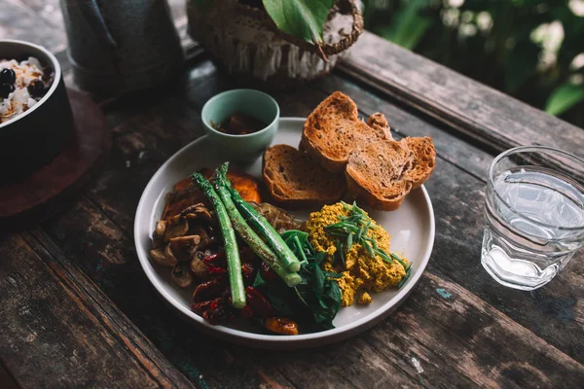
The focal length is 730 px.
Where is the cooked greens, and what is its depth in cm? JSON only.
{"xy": [309, 290], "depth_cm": 60.1}
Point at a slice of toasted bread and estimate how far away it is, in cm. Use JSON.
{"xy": [339, 131], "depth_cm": 72.6}
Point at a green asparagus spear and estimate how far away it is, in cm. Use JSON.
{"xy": [227, 240], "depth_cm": 62.2}
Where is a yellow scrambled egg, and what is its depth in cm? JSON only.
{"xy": [354, 259], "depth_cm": 62.2}
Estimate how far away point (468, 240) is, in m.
0.69
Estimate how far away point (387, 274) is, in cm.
61.8
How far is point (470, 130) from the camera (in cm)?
78.5
